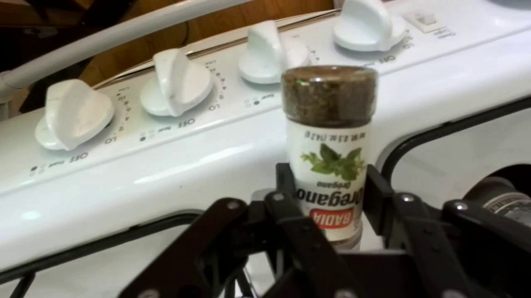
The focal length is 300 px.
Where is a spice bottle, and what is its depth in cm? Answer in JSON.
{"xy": [329, 92], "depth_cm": 12.3}
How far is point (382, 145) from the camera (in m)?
0.185
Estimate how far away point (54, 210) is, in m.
0.169
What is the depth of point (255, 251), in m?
0.122
